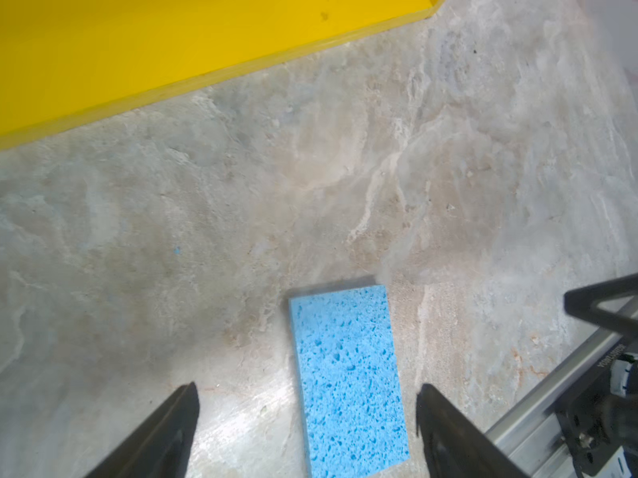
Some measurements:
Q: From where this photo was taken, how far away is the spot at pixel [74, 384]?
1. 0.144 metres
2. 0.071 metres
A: 1
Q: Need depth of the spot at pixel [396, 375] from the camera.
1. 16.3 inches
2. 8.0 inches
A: 2
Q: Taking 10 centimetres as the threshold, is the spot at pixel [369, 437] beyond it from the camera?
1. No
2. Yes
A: 2
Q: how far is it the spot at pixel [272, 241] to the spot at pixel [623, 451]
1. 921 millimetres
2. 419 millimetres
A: 2
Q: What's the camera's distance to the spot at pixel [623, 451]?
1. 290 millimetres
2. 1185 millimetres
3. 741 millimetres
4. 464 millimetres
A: 1
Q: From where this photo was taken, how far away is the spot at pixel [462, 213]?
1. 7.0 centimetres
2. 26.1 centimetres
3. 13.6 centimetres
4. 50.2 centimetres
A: 2
